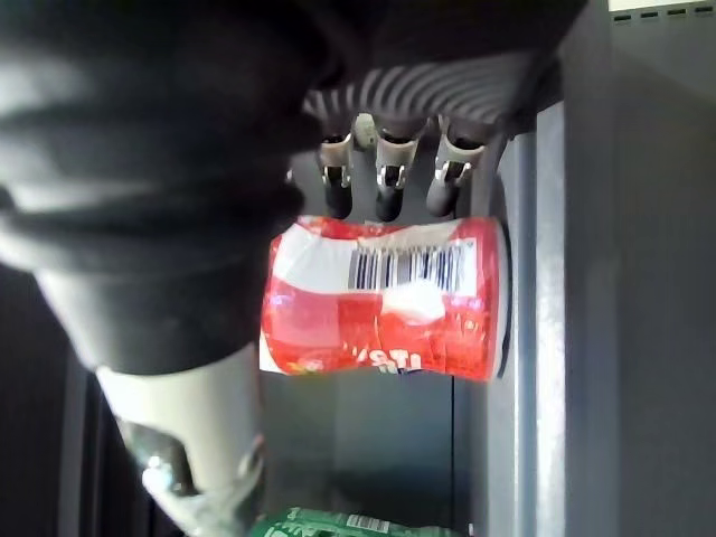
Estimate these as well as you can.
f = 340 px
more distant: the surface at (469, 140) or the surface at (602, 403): the surface at (469, 140)
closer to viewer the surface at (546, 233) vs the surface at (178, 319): the surface at (178, 319)
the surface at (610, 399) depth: 0.090 metres
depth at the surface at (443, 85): 0.072 metres
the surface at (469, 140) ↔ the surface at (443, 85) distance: 0.057 metres
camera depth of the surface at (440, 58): 0.064 metres
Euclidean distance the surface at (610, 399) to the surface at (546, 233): 0.048 metres
